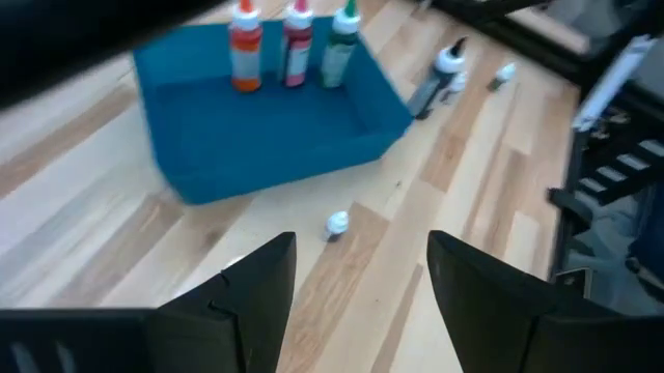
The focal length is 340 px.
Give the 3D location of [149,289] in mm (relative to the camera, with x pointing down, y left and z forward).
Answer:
(85, 157, 285)

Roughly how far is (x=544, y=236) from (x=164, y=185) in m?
0.438

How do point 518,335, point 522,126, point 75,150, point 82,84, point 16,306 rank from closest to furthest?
point 518,335 < point 16,306 < point 75,150 < point 82,84 < point 522,126

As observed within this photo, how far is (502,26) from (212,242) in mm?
614

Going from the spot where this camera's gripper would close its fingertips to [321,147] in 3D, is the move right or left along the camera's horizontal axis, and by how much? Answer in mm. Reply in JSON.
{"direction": "left", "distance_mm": 23}

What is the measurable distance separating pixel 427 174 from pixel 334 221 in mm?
163

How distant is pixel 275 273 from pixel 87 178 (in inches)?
12.83

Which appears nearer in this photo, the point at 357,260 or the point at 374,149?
the point at 357,260

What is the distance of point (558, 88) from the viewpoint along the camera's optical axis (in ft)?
1.890

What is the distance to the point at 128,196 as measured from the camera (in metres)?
0.319

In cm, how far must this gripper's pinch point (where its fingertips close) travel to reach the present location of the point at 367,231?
25.2

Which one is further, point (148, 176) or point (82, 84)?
point (82, 84)

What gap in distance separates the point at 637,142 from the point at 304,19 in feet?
2.110

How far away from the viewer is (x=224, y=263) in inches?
12.17

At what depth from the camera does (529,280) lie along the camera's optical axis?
0.230 ft

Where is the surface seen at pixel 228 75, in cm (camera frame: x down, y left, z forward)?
(-14.3, 13.2, 41.7)

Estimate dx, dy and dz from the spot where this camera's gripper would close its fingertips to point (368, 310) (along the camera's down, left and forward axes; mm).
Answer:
(95, -22, 208)

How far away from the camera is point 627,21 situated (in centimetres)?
51.4

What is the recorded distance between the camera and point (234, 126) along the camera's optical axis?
38.6 centimetres

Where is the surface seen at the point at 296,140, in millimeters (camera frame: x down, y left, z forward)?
(-58, 45, 395)

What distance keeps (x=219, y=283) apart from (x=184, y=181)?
231 millimetres

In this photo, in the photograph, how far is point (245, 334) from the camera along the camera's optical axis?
6.4 cm

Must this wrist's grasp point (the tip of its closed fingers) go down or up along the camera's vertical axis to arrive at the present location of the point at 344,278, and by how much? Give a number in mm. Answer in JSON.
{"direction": "down", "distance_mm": 67}

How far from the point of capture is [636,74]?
1.973ft

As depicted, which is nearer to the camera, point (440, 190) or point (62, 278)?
point (62, 278)

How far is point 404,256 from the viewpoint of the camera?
35.4 cm

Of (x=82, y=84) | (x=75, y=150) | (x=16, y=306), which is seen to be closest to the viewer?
(x=16, y=306)
